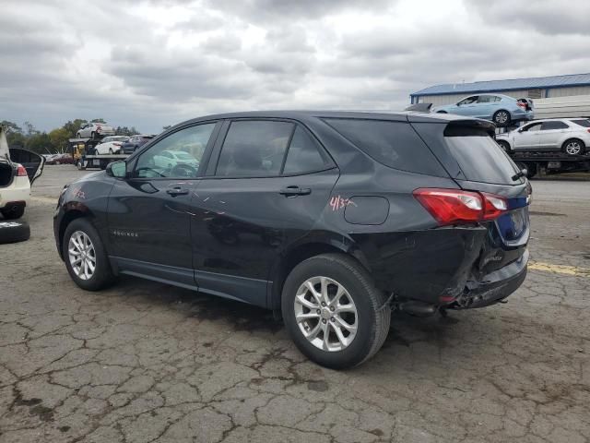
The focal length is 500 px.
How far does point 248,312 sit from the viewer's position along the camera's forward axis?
4238mm

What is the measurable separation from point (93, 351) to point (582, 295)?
13.7ft

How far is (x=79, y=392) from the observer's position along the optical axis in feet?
9.57

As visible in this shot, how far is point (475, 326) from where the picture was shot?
13.0 feet

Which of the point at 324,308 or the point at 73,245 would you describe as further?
the point at 73,245

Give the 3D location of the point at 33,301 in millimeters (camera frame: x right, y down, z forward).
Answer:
(-2368, 722, 4570)

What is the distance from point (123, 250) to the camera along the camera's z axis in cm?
443

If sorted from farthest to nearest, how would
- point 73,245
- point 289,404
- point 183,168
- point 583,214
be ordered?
point 583,214 > point 73,245 > point 183,168 > point 289,404

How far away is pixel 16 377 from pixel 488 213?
9.86ft

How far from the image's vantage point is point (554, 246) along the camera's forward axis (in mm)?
6621

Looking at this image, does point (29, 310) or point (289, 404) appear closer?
point (289, 404)

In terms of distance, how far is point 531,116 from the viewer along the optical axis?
21.5 meters

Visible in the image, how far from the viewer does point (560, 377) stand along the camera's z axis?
10.2 feet

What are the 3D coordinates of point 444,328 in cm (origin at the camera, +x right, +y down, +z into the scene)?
(117, 83, 393)

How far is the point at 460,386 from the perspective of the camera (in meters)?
3.01

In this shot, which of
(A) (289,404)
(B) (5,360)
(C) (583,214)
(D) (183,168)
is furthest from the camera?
(C) (583,214)

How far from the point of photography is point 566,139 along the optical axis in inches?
677

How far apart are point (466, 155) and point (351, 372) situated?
5.01 ft

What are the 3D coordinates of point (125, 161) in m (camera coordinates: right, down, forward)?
(-1.52, -0.54, 4.55)

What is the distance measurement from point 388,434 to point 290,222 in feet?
4.58

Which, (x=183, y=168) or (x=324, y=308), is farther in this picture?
(x=183, y=168)

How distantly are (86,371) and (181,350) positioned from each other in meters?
0.62

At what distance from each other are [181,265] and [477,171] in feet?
7.55
